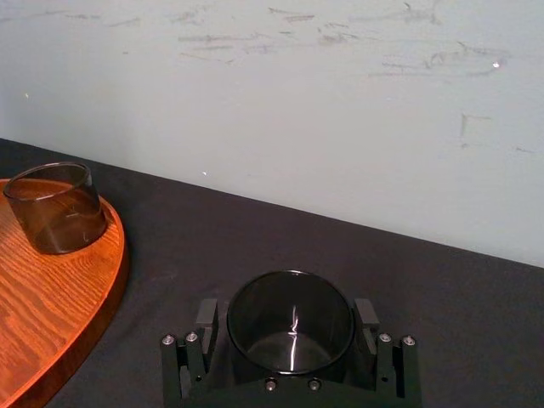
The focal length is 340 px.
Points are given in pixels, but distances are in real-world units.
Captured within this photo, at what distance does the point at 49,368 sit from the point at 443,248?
32.1cm

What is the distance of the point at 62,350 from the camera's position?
8.02 inches

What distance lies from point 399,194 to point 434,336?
0.14 metres

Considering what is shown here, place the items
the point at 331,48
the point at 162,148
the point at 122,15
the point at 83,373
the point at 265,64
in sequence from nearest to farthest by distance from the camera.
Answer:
1. the point at 83,373
2. the point at 331,48
3. the point at 265,64
4. the point at 122,15
5. the point at 162,148

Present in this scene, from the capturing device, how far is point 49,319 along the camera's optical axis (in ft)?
0.80

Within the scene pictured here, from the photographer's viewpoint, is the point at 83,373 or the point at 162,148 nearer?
the point at 83,373

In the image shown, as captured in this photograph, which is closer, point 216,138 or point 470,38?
point 470,38

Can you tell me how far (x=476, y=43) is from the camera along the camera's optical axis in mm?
240

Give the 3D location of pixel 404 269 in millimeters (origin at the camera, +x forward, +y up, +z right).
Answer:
(293, -53, 115)

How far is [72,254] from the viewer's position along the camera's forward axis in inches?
11.96

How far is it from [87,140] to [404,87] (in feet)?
1.39

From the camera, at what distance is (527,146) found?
0.846ft

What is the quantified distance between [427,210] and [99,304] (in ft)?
0.95

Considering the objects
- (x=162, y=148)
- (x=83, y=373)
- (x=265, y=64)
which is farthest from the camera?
(x=162, y=148)

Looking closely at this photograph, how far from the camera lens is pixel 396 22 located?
0.831 ft

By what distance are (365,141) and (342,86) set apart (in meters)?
0.05

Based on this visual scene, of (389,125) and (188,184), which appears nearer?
(389,125)

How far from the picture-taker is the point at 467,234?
1.022ft

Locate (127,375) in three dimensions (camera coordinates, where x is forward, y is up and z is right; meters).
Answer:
(0.208, -0.104, -0.092)

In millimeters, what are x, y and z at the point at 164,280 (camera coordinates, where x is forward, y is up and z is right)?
(280, -59, -92)

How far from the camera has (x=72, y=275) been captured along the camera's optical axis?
0.28 m

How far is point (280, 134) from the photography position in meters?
0.34
